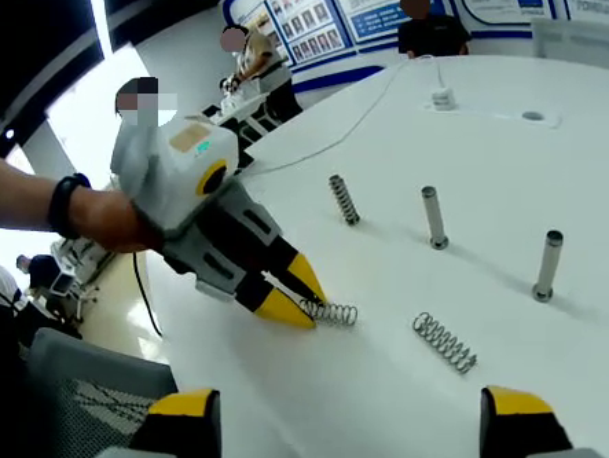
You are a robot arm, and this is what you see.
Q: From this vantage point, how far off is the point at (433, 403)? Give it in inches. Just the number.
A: 5.4
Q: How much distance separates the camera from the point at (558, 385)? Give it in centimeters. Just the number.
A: 10.0
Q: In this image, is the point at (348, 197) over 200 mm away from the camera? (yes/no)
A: Yes
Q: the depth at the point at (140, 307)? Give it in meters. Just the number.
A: 2.155
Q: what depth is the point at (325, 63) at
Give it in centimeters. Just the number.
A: 300.0
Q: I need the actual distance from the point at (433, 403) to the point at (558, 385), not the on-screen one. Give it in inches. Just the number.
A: 3.2
